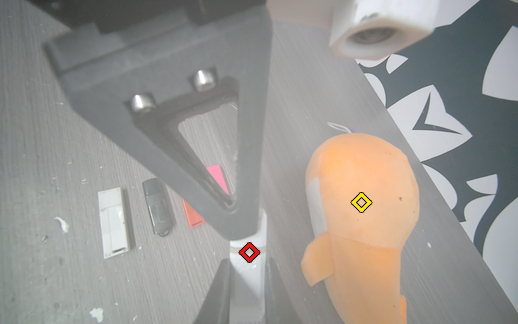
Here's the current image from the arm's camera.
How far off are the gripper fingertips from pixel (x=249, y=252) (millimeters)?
12 mm
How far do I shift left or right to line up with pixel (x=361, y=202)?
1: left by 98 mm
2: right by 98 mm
2: right by 98 mm
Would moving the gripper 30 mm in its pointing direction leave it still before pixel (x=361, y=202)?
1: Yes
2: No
1: Yes
